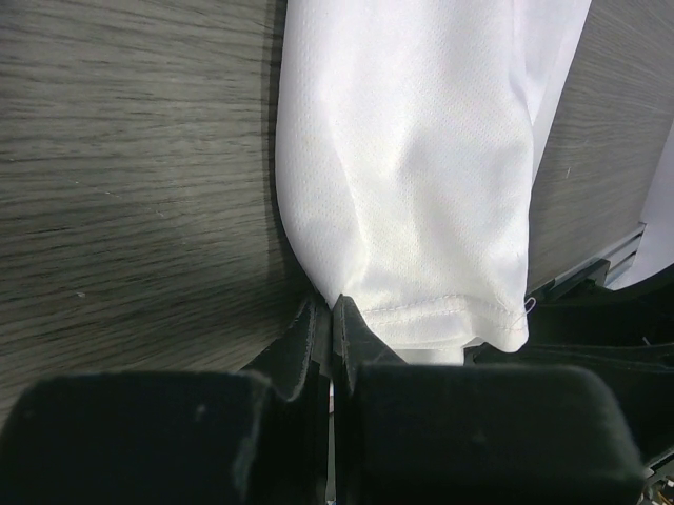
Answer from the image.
Camera-to-point at <477, 67> range? In millimeters, please. Leave out the unit. 162
Does the point at <291, 337> sit beyond the 200 millimeters mark from the camera? Answer yes or no. no
Camera-to-point at <192, 477> range? In millimeters, please. Leave out the unit. 29
How far does the point at <651, 156> lie from the point of view of this shot? In millimeters, please. Leave out the unit. 499
I'm checking: the point at <586, 478> further than 45 millimeters from the camera? Answer yes or no. no
For this image, determine the depth of the point at <43, 84>. In millimeters, please. Leave out the unit. 80
